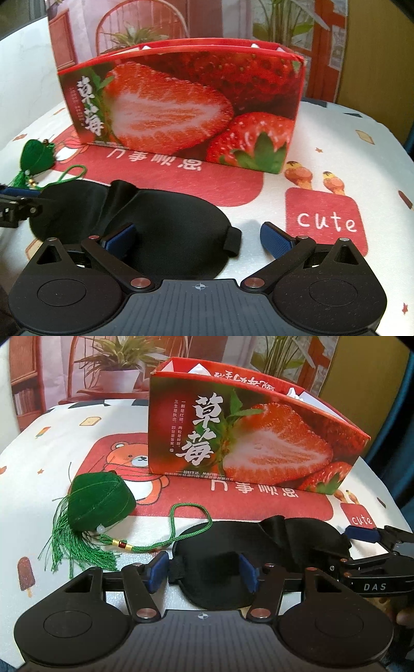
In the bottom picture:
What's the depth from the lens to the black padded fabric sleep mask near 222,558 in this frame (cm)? approximately 16.7 cm
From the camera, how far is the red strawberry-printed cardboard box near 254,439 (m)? approximately 0.204 m
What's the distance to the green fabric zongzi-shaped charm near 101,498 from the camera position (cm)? approximately 13.9 cm
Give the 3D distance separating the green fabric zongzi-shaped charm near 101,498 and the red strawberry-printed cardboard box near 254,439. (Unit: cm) approximately 16.9 cm
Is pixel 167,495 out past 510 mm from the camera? no
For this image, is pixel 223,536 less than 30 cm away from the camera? yes
